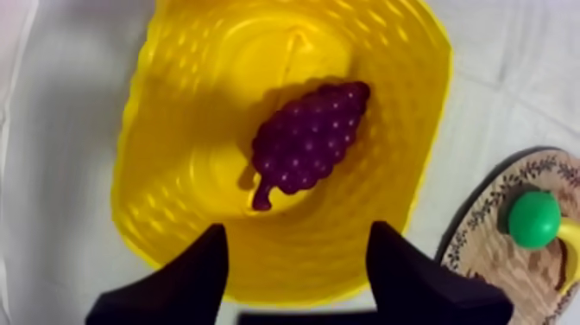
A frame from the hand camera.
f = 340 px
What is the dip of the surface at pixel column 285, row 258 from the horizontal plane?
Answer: 79 degrees
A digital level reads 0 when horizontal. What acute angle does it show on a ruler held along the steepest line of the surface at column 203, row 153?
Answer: 8 degrees
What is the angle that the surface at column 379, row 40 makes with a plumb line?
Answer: 14 degrees
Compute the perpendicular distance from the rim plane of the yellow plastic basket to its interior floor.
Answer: 11 cm
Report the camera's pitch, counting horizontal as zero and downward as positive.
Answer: 80 degrees
